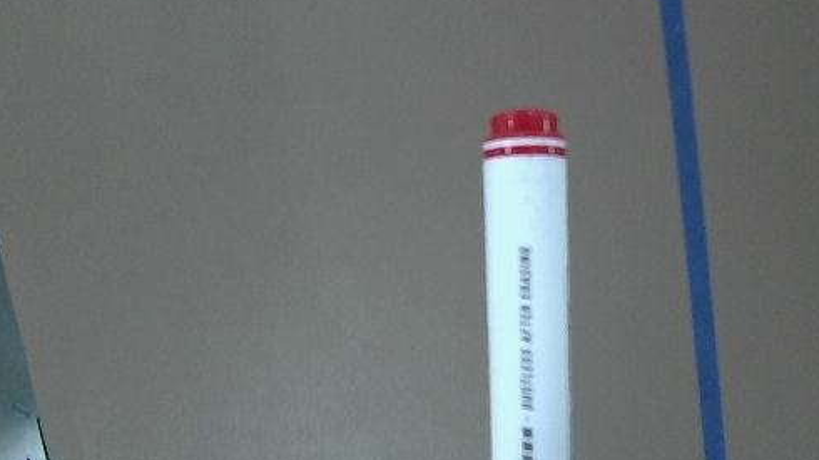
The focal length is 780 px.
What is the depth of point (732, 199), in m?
0.364
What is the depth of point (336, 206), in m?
0.409
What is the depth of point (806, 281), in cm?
36.4
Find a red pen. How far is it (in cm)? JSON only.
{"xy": [529, 358], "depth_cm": 12.2}
